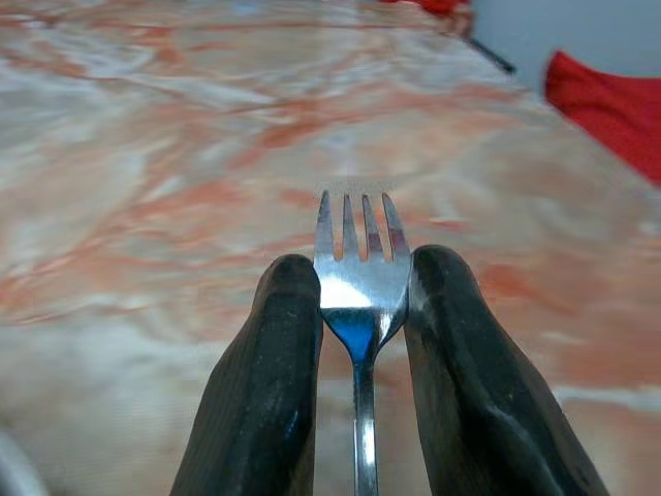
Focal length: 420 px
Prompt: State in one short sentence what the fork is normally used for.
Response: A fork is normally used for picking up food and eating it.

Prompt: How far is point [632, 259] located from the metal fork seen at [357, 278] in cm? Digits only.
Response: 22.1

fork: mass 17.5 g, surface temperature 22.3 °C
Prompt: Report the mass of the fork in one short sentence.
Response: The fork's mass is 17.5 g.

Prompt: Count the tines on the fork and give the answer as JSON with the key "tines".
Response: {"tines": 4}

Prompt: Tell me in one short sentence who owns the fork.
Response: I can't tell who owns the fork from the photo.

